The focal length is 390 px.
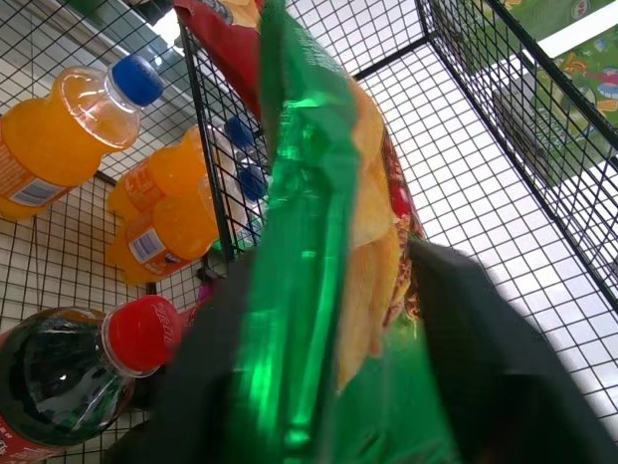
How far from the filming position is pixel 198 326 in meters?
0.067

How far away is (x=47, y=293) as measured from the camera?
29.6 cm

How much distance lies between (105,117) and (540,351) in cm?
26.4

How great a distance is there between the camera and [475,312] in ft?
0.229

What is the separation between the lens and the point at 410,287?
0.087 m

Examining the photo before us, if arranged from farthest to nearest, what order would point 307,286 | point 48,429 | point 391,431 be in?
point 48,429
point 391,431
point 307,286

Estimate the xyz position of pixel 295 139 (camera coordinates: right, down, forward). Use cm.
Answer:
(-0.3, -1.7, 7.3)

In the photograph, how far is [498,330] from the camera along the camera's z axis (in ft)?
0.220

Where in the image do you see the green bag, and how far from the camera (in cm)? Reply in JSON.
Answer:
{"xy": [309, 261], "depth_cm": 6.4}

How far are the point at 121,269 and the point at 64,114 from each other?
0.151m

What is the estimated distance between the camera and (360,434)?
81 millimetres

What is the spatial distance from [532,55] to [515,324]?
0.142 meters

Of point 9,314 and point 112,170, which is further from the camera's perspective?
point 112,170

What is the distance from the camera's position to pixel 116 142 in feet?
0.848

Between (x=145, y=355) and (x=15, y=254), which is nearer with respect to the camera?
(x=145, y=355)

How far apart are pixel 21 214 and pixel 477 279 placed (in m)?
0.318

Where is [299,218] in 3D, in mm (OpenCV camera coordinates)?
(-2, -2, 66)

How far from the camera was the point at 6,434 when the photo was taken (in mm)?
159
